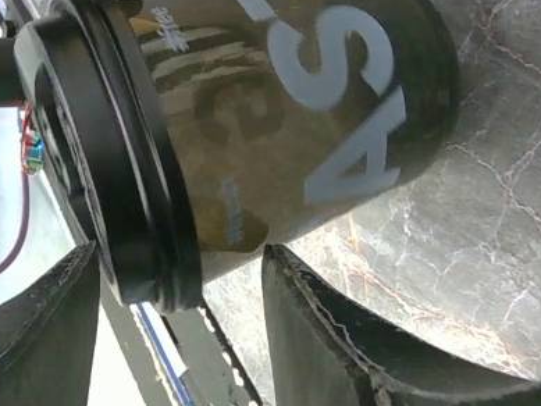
1. Now find how far point [98, 47] is from point [352, 114]. Give it in cm. Digits only.
6.2
2. Is point [380, 6] further back in the scene than point [262, 74]? True or false?
true
3. How do point [298, 11] and point [530, 29] compare, which is closer to the camera?
point [298, 11]
4. Let me check the distance from point [298, 11] to point [530, 29]. Give it in cm. Digits only.
6.5
